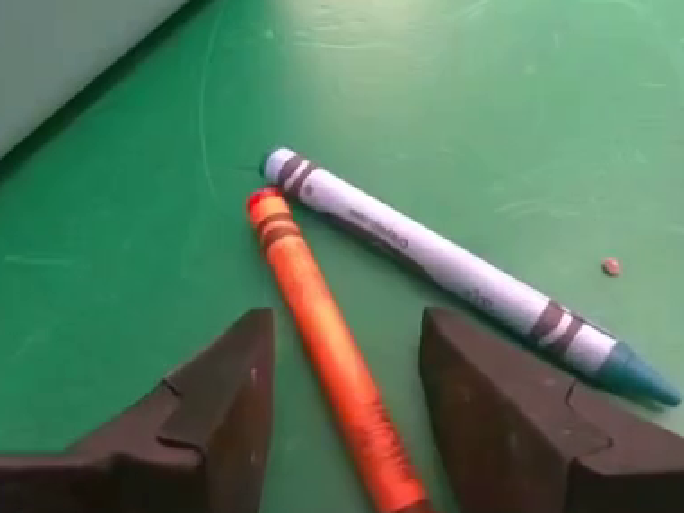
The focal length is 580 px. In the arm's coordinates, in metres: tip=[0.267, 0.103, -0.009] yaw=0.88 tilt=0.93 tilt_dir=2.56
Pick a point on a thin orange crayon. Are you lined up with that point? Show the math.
Thin orange crayon: pixel (338, 363)
Going straight down, the gripper lands at: (351, 334)
Error right in the picture ≈ -0.001 m
Error up in the picture ≈ -0.008 m
Picture right, in the arm's axes = (cos(yaw), sin(yaw)) = (cos(0.88), sin(0.88)) = (0.637, 0.771)
Picture up, in the arm's axes = (-sin(yaw), cos(yaw)) = (-0.771, 0.637)
Move = error right × picture right + error up × picture up = -0.001 × (0.637, 0.771) + (-0.008) × (-0.771, 0.637) = (0.006, -0.006) m
New position = tip + move = (0.267, 0.103) + (0.006, -0.006) = (0.273, 0.097) m
Length of the move = √(0.006² + (-0.006)²) = 0.008 m
Lined up (within 0.02 m)? 0.008 < 0.02, so yes
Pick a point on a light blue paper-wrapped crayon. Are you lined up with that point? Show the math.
Light blue paper-wrapped crayon: pixel (464, 273)
Going straight down, the gripper lands at: (351, 334)
Error right in the picture ≈ 0.022 m
Error up in the picture ≈ 0.008 m
Picture right, in the arm's axes = (cos(yaw), sin(yaw)) = (cos(0.88), sin(0.88)) = (0.637, 0.771)
Picture up, in the arm's axes = (-sin(yaw), cos(yaw)) = (-0.771, 0.637)
Move = error right × picture right + error up × picture up = 0.022 × (0.637, 0.771) + 0.008 × (-0.771, 0.637) = (0.008, 0.022) m
New position = tip + move = (0.267, 0.103) + (0.008, 0.022) = (0.275, 0.125) m
Length of the move = √(0.008² + 0.022²) = 0.023 m
Lined up (within 0.02 m)? 0.023 ≥ 0.02, so no
